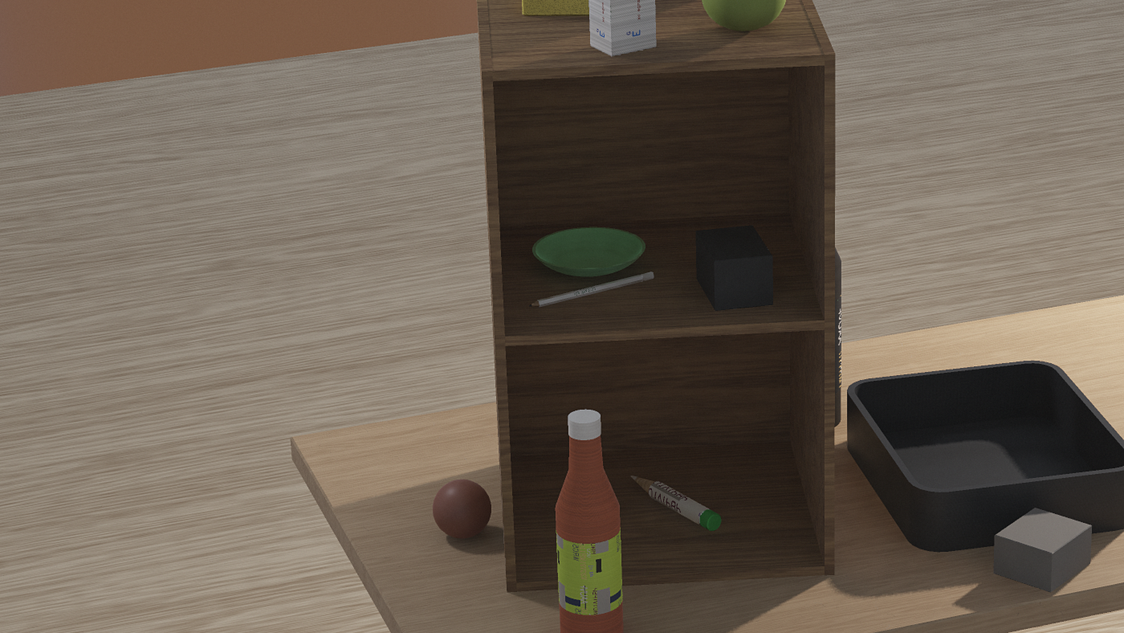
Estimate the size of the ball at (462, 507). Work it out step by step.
Physical span ≈ 5.8 cm
Endpoints: (462, 479), (462, 537)
Span in pixels = 537 − 479 = 58 px
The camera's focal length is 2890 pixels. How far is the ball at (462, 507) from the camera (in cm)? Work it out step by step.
Depth = focal length × physical span / span in pixels = 2890 × 5.8 / 58 = 289.0 cm
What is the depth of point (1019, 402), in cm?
314.7
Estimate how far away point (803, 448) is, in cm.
297.8
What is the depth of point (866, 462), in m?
3.030
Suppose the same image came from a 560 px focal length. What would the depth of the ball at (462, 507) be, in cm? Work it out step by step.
Depth = focal length × physical span / span in pixels = 560 × 5.8 / 58 = 56.0 cm
